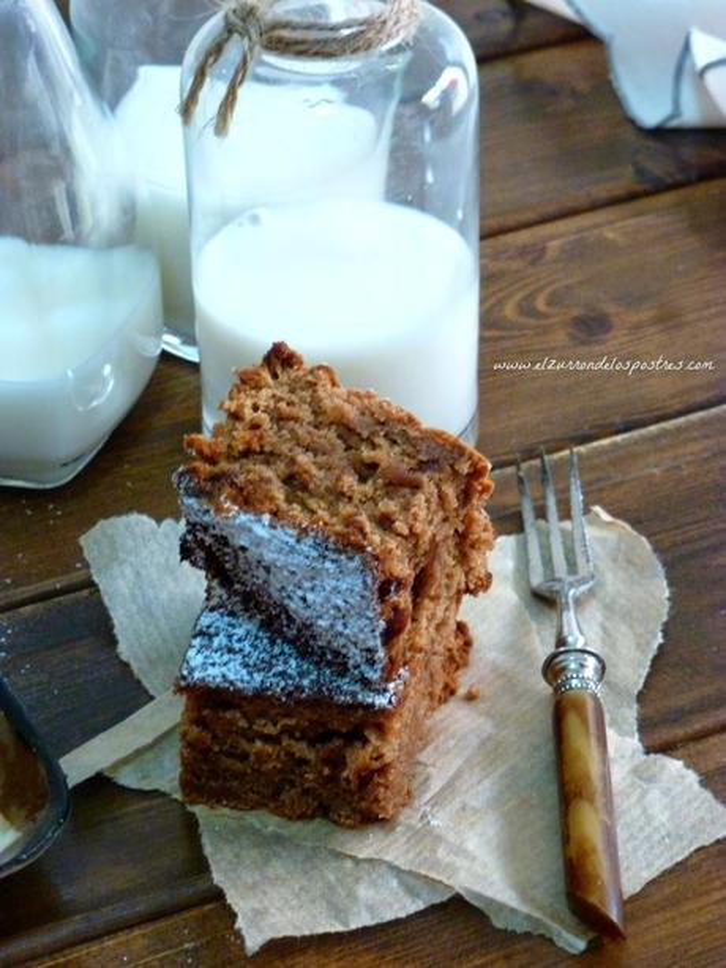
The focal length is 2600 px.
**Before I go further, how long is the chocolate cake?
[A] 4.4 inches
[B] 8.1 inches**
[A]

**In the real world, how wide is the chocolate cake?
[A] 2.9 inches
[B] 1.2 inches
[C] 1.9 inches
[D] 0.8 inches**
[A]

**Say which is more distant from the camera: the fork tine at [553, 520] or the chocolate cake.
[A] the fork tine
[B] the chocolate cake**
[A]

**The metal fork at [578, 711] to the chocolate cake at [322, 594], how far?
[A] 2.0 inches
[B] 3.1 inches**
[B]

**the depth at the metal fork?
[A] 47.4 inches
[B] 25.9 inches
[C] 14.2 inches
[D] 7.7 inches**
[B]

